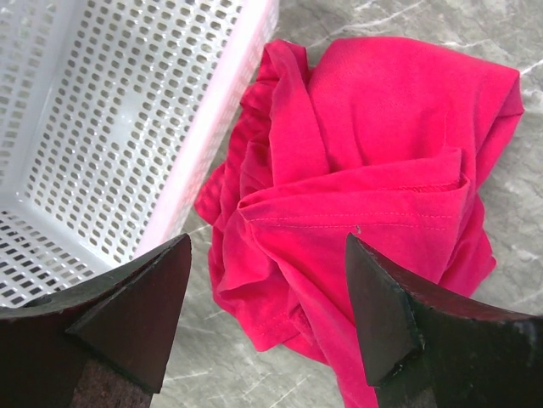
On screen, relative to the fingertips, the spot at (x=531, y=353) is lower.
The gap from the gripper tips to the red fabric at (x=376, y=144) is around 9.2 cm.
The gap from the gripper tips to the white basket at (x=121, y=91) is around 25.0 cm.
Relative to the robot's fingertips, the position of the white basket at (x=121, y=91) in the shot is higher.
